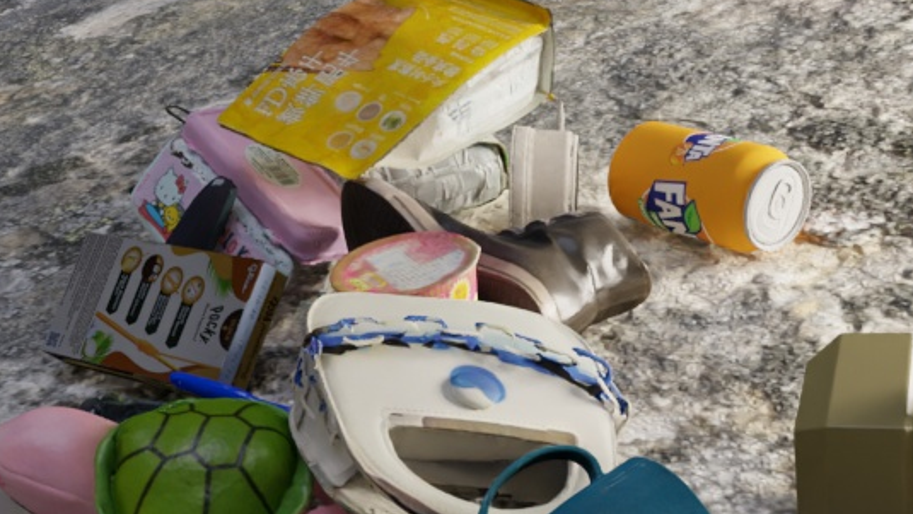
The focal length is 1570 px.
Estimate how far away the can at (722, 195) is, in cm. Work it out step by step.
Opposite edges: (609, 164), (809, 213)
Actual size parallel to the image plane ≈ 15.5 cm
Size in the image = √((809 − 609)² + (213 − 164)²) = 206 px
Distance = focal length × actual size ÷ size in the image = 1570 × 15.5 ÷ 206 = 118.1 cm
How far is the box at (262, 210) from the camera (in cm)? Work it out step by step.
Opposite edges: (160, 150), (332, 261)
Actual size parallel to the image plane ≈ 16.4 cm
Size in the image = √((332 − 160)² + (261 − 150)²) = 205 px
Distance = focal length × actual size ÷ size in the image = 1570 × 16.4 ÷ 205 = 125.6 cm
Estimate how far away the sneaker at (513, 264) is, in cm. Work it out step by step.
Opposite edges: (343, 187), (651, 290)
Actual size parallel to the image plane ≈ 23.2 cm
Size in the image = √((651 − 343)² + (290 − 187)²) = 325 px
Distance = focal length × actual size ÷ size in the image = 1570 × 23.2 ÷ 325 = 112.1 cm
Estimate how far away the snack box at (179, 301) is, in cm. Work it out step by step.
Opposite edges: (63, 292), (264, 334)
Actual size parallel to the image plane ≈ 15.3 cm
Size in the image = √((264 − 63)² + (334 − 292)²) = 205 px
Distance = focal length × actual size ÷ size in the image = 1570 × 15.3 ÷ 205 = 117.2 cm
